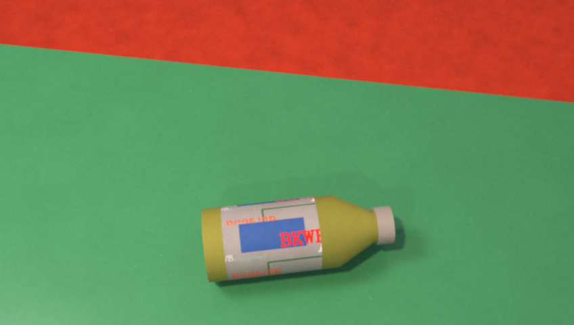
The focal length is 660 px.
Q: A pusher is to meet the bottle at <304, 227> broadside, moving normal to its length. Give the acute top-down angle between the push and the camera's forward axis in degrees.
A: 7°
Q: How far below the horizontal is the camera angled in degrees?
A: 54°
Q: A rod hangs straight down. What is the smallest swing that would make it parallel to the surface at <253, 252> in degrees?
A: 41°
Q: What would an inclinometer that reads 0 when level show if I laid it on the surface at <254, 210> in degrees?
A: 22°
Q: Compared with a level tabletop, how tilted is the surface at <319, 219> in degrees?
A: 9°
